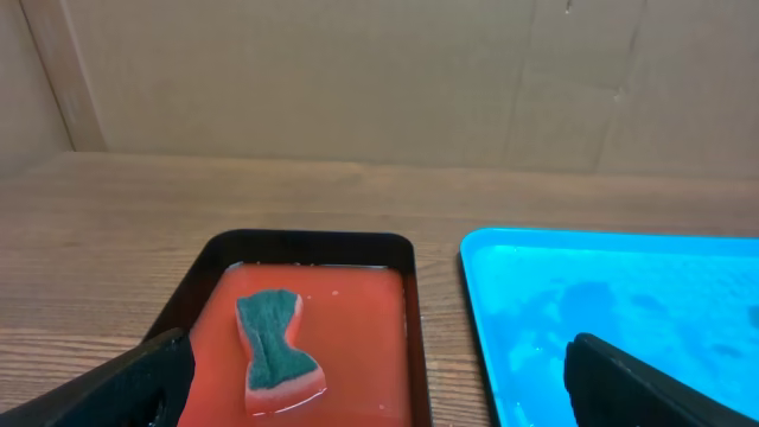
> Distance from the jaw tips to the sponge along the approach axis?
99 mm
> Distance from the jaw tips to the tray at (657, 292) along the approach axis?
219 mm
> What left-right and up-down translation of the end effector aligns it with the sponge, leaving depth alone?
left by 58 mm; down by 127 mm
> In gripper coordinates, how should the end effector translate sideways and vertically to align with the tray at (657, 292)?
right by 260 mm; down by 151 mm
